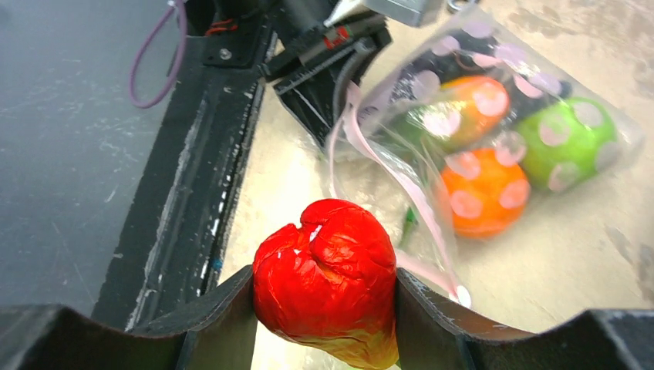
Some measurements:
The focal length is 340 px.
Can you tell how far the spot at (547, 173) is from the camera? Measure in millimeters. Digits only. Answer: 258
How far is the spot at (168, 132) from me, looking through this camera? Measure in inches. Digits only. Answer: 16.2
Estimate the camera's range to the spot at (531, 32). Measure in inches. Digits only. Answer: 15.1
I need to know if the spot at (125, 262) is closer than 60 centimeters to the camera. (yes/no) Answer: Yes.
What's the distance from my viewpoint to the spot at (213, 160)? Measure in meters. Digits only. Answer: 0.391
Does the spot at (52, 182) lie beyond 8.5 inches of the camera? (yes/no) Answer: Yes.
